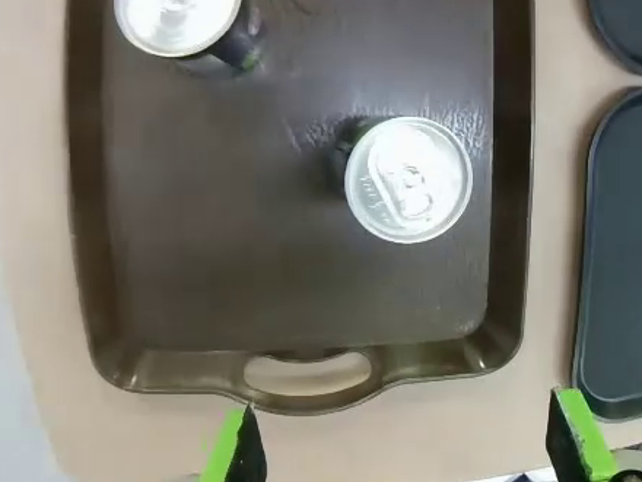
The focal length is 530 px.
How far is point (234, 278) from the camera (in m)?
0.331
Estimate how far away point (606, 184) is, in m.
0.357
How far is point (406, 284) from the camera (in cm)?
35.0
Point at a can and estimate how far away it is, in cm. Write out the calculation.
Position in the image: (409, 180)
Edges: (343, 180), (472, 180)
Apparent size = 472 − 343 = 129 px
Physical size ≈ 5.3 cm
Distance = focal length × physical size / apparent size = 530 × 5.3 / 129 = 21.8 cm
